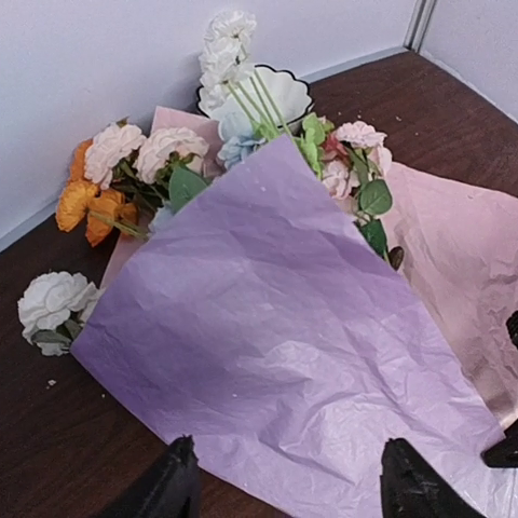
i need to know: does the white scalloped bowl @ (290, 92) go farther from the camera or closer to the camera when it's moved to the paper @ (257, 334)?
closer
To come in line with the stationary gripper, must the paper @ (257, 334) move to the left?
no
If someone slid the white scalloped bowl @ (290, 92) over to the paper @ (257, 334), would it travel up or down in the frame?
down
